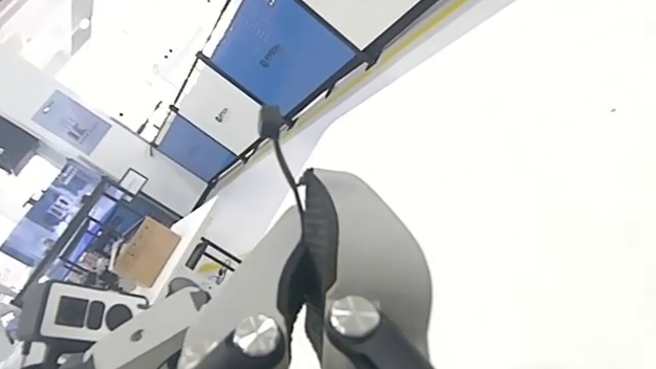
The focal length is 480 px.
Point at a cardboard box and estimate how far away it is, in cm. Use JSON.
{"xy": [143, 258], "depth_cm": 171.8}
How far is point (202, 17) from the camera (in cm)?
539.4
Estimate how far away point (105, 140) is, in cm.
452.9
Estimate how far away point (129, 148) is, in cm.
463.2
